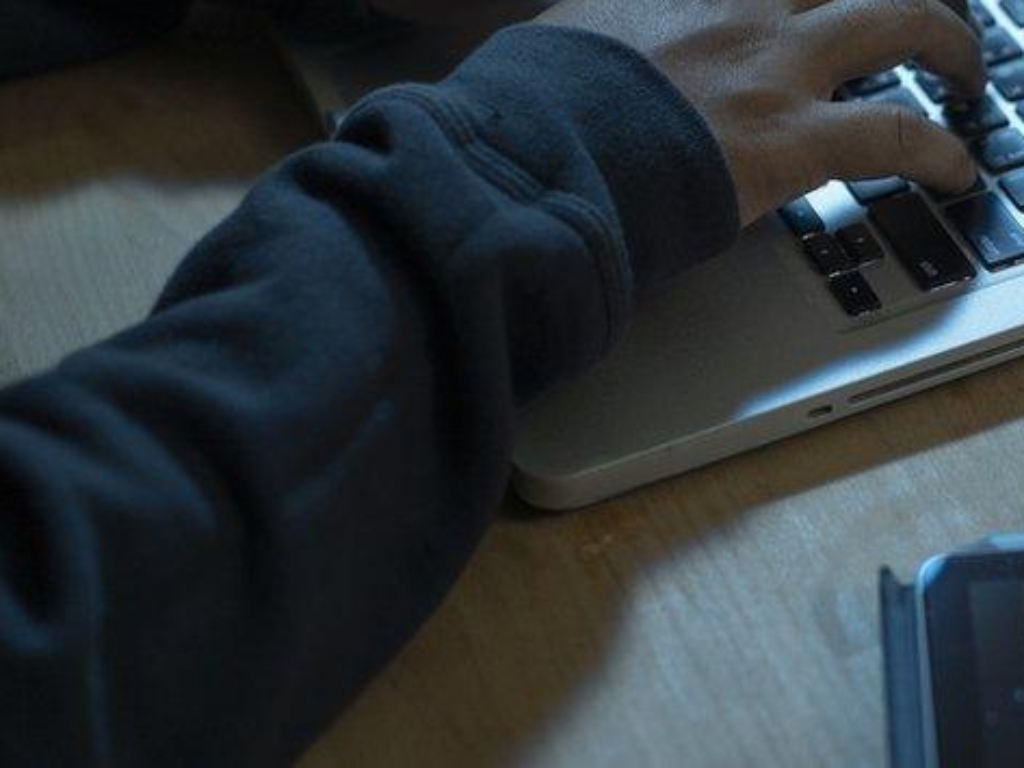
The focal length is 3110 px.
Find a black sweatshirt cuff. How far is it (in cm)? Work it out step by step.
Position in the image: (611, 135)
Endpoints: (483, 46), (732, 241)
Size in pixels = √((732 − 483)² + (241 − 46)²) = 316 px
Actual size ≈ 8.4 cm
Depth = focal length × actual size ÷ size in pixels = 3110 × 8.4 ÷ 316 = 82.7 cm
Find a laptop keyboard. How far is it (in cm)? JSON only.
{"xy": [1007, 133], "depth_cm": 90.3}
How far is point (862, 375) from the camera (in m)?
0.840
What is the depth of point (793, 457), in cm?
84.2
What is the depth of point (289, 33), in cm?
96.1
